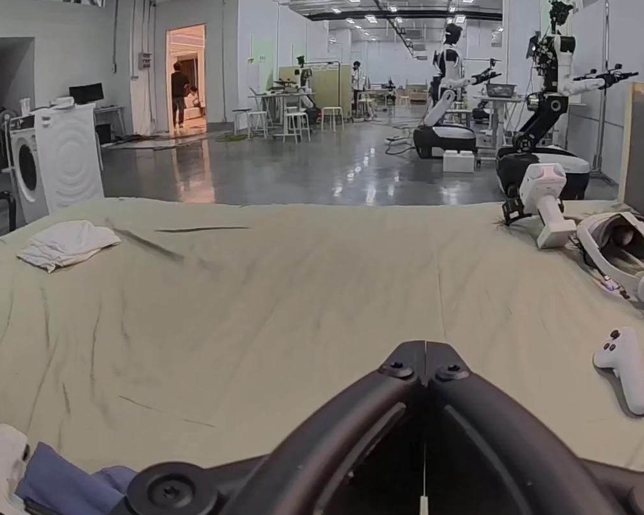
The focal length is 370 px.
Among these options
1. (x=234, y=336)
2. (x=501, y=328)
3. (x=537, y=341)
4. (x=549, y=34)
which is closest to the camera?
(x=537, y=341)

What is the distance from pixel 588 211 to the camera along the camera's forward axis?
814mm

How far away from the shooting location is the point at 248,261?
29.92 inches

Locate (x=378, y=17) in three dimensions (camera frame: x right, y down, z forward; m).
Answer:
(0.867, -4.626, 5.978)

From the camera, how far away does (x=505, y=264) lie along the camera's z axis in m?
0.65

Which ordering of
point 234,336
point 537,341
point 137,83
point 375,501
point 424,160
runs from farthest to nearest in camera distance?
point 137,83 > point 424,160 > point 234,336 > point 537,341 > point 375,501

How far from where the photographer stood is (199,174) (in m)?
4.04

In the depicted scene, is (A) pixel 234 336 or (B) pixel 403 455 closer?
(B) pixel 403 455

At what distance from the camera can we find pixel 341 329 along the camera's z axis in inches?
21.18

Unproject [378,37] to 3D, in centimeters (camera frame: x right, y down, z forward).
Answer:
(91.1, -424.5, 616.1)

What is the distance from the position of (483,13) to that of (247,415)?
7.26m

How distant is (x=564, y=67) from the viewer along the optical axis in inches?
70.96

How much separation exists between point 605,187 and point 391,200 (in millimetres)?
1886

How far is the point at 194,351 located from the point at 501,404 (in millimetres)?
504

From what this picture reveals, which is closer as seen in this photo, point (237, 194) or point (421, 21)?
point (237, 194)

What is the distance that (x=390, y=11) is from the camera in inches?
233.48

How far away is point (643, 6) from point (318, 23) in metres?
6.20

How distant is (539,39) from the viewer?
1950mm

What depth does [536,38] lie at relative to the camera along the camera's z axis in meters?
1.99

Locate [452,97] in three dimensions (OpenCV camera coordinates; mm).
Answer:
(1389, -1753, 3532)

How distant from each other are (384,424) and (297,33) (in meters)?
7.87

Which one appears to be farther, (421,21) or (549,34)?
(421,21)

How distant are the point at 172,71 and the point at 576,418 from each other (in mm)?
8216
